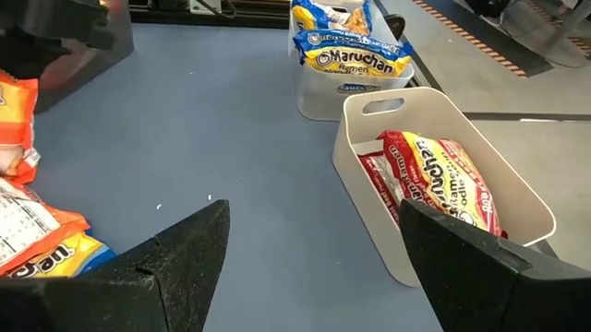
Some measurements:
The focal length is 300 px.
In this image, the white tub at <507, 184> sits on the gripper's right.
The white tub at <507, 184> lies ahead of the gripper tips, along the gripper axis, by 6.7in.
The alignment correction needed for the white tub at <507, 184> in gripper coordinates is 7.7in to the right and 2.6in down.
